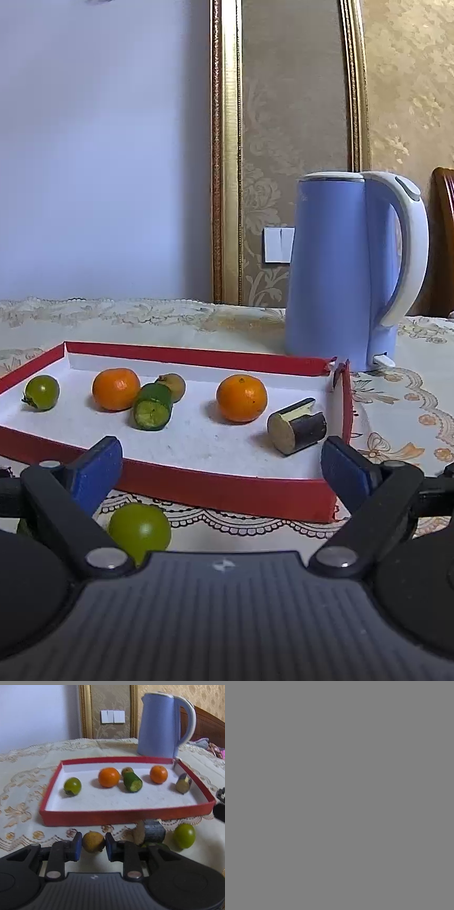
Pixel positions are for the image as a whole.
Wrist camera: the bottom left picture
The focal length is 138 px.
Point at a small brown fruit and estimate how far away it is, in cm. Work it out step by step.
Location: (93, 842)
Edges: (93, 831), (93, 853)
Size in the image = 853 - 831 = 22 px
Real size ~ 2.3 cm
Depth = focal length * real size / size in the image = 138 * 2.3 / 22 = 14.4 cm
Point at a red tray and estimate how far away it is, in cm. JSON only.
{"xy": [126, 817], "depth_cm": 19.5}
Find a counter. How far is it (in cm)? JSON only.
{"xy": [6, 788], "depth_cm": 30.9}
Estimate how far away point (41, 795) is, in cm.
27.5
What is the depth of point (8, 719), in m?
0.675
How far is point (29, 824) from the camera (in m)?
0.212
